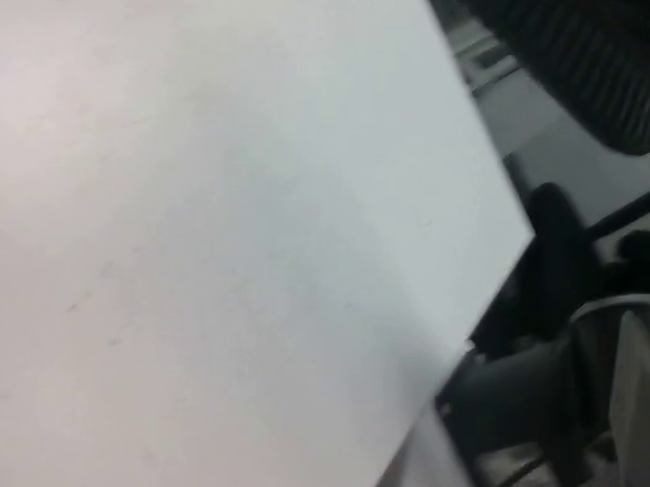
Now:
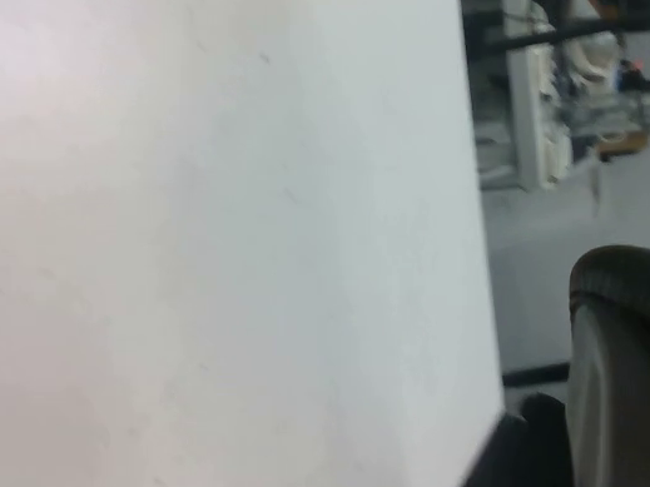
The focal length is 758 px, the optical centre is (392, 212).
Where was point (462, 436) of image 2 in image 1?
[494, 259]
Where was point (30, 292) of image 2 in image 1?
out of view
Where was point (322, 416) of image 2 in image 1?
[308, 262]
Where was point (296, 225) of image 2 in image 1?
[219, 116]
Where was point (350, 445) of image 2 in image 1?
[350, 281]
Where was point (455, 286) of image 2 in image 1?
[439, 134]
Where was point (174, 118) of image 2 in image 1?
[51, 55]
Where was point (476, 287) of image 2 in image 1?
[469, 130]
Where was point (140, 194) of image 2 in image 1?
[39, 121]
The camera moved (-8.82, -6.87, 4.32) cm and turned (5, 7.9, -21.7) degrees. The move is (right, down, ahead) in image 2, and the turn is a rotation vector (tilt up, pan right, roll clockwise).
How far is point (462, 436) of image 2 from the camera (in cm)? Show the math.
Match in image 1: (494, 259)
Lens distortion: small
Without the rotation = (494, 259) rotated by (-5, -7.9, 21.7) degrees = (355, 339)
Disparity in x = 355 - 462 = -107 px
Pixels from centre = 355 - 392 = -37 px
Depth = (focal length · move right - pixels from centre · move ahead) / disparity = (758 · (-8.82) - (-37) · 4.32) / (-107) = (-6685.56 - (-159.84)) / (-107) = -6525.72 / (-107) = 61.0 cm
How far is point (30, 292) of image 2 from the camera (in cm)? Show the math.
Match in image 1: out of view, so can't triangulate
Depth by eye ≈ 22.6 cm
